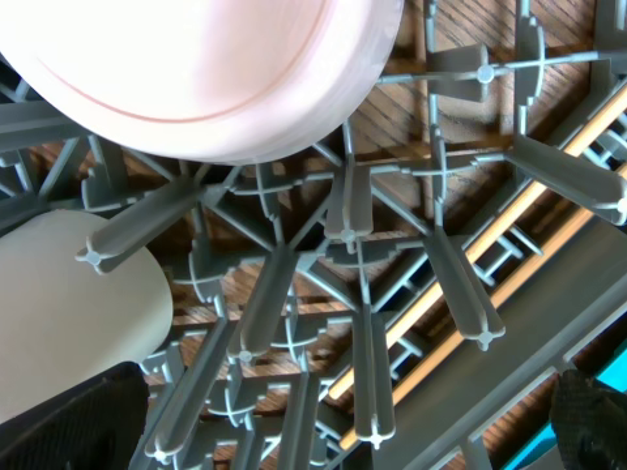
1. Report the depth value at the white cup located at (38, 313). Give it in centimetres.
13.9 centimetres from the camera.
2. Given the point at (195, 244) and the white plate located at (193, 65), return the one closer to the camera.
Closer: the white plate located at (193, 65)
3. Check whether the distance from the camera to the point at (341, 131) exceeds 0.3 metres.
No
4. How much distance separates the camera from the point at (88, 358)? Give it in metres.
0.150 metres.
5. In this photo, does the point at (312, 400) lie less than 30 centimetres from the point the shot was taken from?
Yes
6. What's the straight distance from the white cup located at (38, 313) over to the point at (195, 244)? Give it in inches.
2.7 inches or so.
